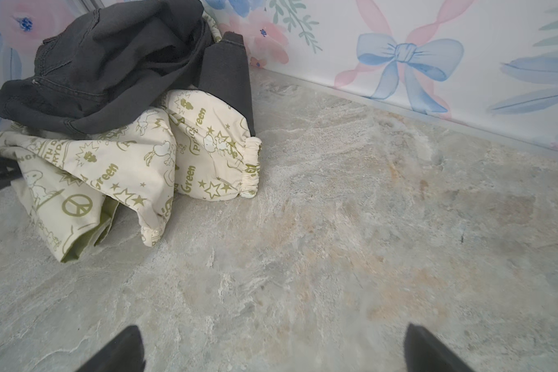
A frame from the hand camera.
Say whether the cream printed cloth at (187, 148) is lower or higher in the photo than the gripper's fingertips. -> Higher
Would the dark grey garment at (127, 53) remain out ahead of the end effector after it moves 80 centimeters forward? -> No
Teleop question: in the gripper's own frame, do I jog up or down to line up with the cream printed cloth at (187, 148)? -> down
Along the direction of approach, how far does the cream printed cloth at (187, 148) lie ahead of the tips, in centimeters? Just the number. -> 33
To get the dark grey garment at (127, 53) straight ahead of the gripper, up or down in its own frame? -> up
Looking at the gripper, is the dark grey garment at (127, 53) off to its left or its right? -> left
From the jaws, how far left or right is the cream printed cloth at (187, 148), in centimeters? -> left by 13
